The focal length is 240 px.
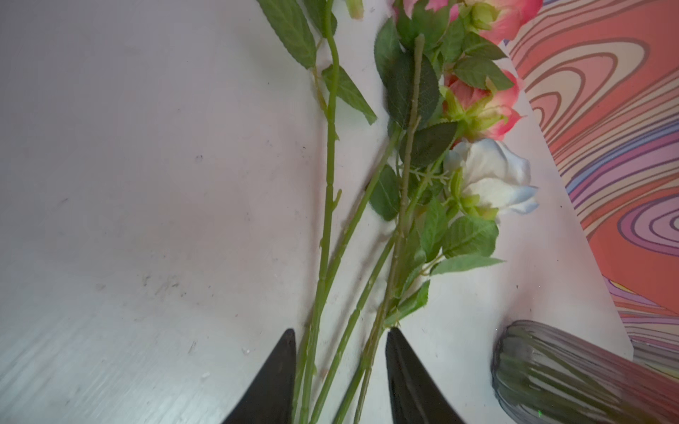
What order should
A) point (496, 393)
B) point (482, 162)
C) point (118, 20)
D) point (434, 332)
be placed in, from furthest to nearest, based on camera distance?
1. point (496, 393)
2. point (434, 332)
3. point (482, 162)
4. point (118, 20)

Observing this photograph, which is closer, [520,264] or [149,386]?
[149,386]

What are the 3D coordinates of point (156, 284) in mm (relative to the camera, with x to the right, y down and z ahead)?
(-90, 35, 116)

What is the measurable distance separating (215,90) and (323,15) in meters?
0.090

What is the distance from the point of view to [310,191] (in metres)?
0.160

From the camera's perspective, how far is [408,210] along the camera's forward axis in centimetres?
18.9

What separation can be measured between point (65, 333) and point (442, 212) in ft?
0.756

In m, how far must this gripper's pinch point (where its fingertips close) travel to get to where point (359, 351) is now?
0.094

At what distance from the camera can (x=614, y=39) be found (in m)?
0.285

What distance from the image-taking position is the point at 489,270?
26.8cm

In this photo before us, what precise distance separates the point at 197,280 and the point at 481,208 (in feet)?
0.691

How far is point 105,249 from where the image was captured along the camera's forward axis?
0.107 meters

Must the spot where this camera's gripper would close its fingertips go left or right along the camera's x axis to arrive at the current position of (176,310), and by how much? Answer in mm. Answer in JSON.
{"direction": "left", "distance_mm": 82}

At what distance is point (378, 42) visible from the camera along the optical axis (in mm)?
196

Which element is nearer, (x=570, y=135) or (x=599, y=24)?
(x=599, y=24)

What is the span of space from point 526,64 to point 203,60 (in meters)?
0.425

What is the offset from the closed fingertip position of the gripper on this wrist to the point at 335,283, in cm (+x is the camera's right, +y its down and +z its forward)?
(-0.3, -0.1, 7.3)

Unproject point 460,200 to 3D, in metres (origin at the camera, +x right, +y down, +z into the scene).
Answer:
(0.102, -0.006, 0.204)

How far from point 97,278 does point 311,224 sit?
105 millimetres

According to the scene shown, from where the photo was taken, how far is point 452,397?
226 millimetres

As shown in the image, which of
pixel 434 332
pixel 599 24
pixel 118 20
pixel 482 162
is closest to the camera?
pixel 118 20

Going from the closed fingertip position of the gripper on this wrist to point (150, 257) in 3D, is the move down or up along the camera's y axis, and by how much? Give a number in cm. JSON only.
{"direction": "up", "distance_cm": 2.9}

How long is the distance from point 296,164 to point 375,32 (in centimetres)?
13.2

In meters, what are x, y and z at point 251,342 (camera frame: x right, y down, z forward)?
(-0.052, 0.072, 0.137)

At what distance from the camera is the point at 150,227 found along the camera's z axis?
11.5 cm

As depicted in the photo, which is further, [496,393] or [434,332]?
[496,393]

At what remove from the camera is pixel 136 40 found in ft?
0.379
